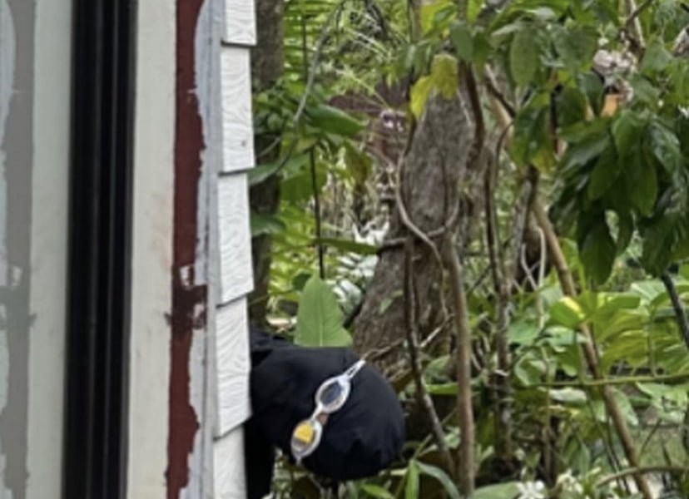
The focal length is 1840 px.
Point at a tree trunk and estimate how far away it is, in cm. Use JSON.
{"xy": [429, 215], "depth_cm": 414.7}
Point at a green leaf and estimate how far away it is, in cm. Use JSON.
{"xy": [319, 317], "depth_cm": 342.9}
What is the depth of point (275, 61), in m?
3.671
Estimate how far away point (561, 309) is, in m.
3.798
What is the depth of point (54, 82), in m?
2.254
